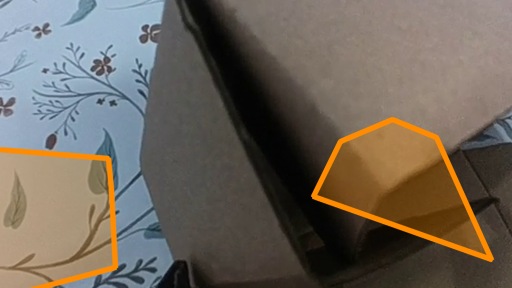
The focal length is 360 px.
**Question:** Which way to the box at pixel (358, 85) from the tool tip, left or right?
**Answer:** right

